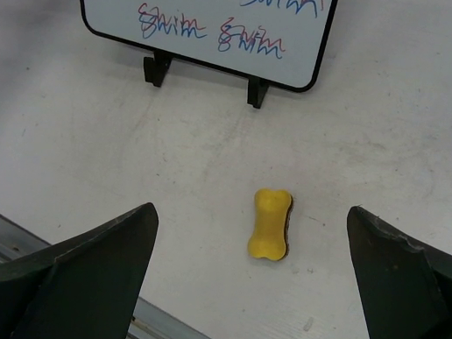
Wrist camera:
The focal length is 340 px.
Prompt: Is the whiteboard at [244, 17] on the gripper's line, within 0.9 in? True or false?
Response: false

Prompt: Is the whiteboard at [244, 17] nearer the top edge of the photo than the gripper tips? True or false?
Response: true

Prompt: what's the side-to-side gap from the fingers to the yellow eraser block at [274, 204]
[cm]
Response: right 1.5

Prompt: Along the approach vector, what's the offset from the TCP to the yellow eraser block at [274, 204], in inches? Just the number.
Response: 4.8

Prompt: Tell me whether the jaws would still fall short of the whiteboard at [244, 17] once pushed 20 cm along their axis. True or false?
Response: true

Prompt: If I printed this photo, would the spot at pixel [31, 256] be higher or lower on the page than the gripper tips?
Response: lower

